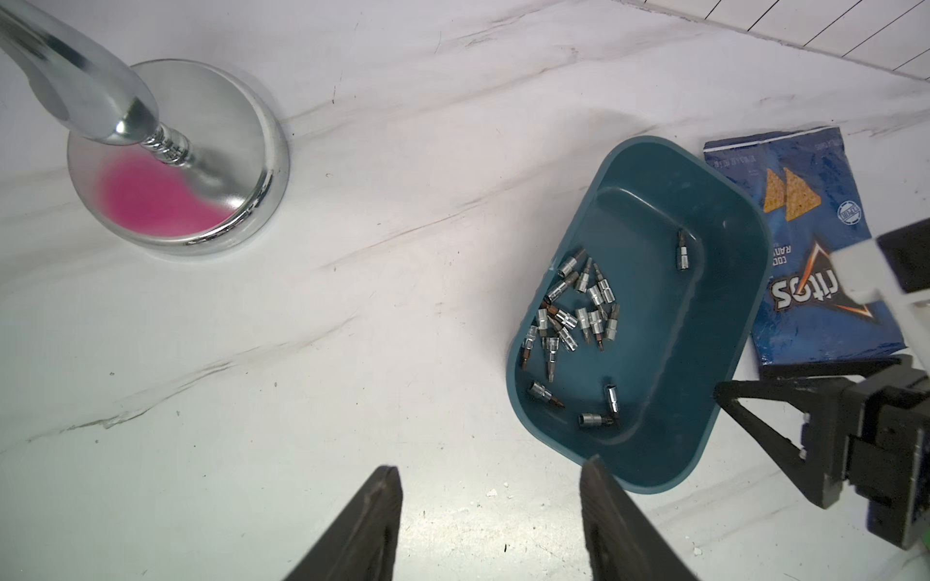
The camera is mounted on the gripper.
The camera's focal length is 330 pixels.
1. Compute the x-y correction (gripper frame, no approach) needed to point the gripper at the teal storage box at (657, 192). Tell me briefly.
Move the gripper 0.177m to the right and 0.024m up.
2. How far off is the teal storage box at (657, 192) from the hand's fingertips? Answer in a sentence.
The teal storage box at (657, 192) lies roughly 0.317m from the fingertips.
